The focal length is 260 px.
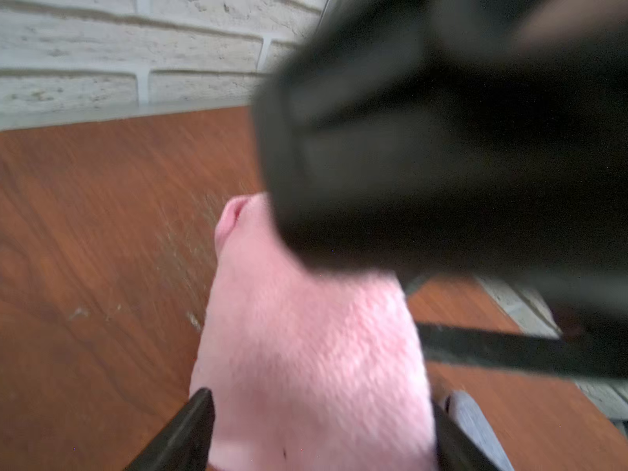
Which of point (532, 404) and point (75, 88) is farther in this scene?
point (532, 404)

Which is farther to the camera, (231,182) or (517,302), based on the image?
(517,302)

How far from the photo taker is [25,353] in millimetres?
141

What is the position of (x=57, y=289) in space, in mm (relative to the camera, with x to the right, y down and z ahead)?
(-160, 32, 162)

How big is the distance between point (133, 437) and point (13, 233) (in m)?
0.14

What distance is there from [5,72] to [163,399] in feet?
0.87

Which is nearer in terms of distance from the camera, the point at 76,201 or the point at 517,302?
the point at 76,201

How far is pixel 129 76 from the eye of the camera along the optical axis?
0.27m

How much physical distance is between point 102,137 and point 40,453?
8.85 inches

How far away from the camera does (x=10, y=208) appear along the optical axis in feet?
0.58

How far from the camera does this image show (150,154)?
9.94 inches

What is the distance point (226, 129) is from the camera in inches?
12.84

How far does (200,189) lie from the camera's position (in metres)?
0.26

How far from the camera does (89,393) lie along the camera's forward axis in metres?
0.14

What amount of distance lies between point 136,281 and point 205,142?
0.555 ft

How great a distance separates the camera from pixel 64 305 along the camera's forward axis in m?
0.16

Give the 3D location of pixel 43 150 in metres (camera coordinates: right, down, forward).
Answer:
(-0.216, -0.064, 0.209)

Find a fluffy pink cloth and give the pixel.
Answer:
[307,325]
